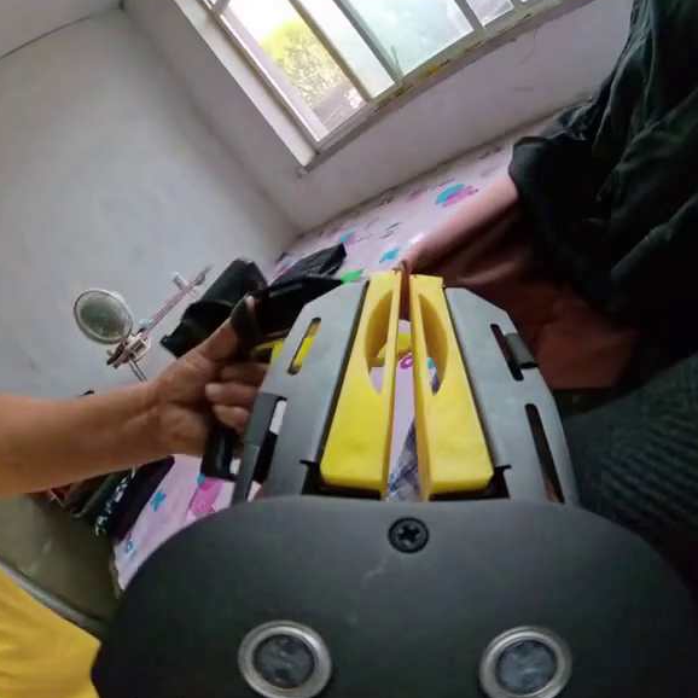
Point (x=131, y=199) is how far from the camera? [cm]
Approximately 162.9 centimetres.
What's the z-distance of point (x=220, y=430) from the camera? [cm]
Roughly 23.2 centimetres from the viewpoint.
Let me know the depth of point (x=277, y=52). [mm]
1342 millimetres, roughly.
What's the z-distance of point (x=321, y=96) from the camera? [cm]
Roughly 147.2 centimetres.
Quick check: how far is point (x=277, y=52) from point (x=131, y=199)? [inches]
Roughly 45.9 inches.
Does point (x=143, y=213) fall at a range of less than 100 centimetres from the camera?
no
